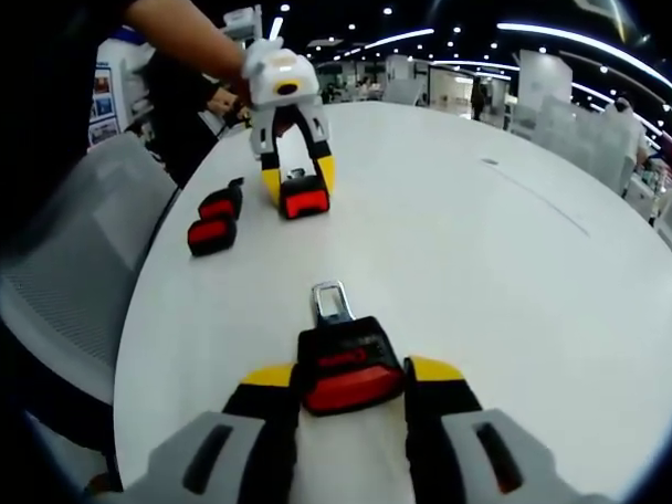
Query: Please verify whether the lens is less than 6 centimetres from the point at column 499, row 401.
1. Yes
2. No
Result: 2
Query: Tell me: the point at column 199, row 241 or the point at column 178, row 219, which is nearer the camera?
1. the point at column 199, row 241
2. the point at column 178, row 219
Result: 1
Query: How far back from the lens is the point at column 232, row 289?
1. 8 centimetres
2. 18 centimetres
Result: 2
Query: Which of the two, the point at column 270, row 259 or the point at column 306, row 224, is further from the camera?
1. the point at column 270, row 259
2. the point at column 306, row 224
Result: 2
Query: Any idea how far the point at column 499, row 401 is from the point at column 234, row 314?
1. 19 centimetres
2. 5 centimetres
3. 10 centimetres
4. 3 centimetres
Result: 1
Query: From this vantage point, how far off is the point at column 234, row 314?
1. 16 centimetres
2. 8 centimetres
3. 2 centimetres
4. 4 centimetres
Result: 1
Query: The point at column 270, row 259 from the point at column 178, row 219, distance?
1. 79 centimetres
2. 41 centimetres
3. 21 centimetres
4. 11 centimetres
Result: 3
